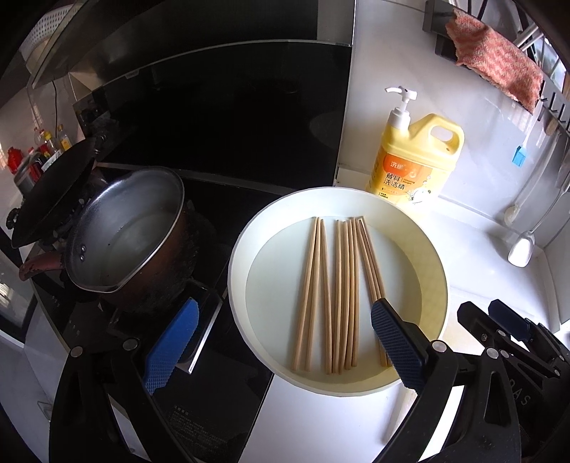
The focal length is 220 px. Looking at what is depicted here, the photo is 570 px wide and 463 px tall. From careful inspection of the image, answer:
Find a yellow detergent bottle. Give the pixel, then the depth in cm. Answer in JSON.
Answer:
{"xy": [415, 160], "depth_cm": 28.2}

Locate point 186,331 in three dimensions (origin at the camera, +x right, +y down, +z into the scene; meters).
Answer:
(-0.048, 0.045, 0.092)

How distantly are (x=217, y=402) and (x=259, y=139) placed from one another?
416 mm

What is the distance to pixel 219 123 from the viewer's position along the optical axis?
355 millimetres

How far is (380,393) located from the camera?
21.7 cm

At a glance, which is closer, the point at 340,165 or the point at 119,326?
the point at 119,326

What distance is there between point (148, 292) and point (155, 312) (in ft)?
0.168

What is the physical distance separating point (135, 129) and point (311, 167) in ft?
1.503

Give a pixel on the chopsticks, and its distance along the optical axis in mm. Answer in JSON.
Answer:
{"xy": [338, 292], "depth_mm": 283}

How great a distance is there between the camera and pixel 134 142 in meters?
0.449

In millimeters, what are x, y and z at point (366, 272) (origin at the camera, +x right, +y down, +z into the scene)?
(119, 51, 304)

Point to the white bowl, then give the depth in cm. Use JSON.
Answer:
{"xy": [246, 249], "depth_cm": 28.9}

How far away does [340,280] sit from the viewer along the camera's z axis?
292 millimetres

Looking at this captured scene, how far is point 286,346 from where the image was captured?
0.245 metres

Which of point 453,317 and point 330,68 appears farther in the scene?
point 453,317

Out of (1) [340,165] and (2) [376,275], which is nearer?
(2) [376,275]

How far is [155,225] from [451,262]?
21.32 inches

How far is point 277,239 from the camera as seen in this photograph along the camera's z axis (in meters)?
0.340

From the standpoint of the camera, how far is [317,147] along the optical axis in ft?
1.119

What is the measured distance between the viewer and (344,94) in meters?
0.255

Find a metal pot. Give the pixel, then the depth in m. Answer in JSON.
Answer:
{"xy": [125, 232], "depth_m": 0.298}

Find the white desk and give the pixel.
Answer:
(474,256)
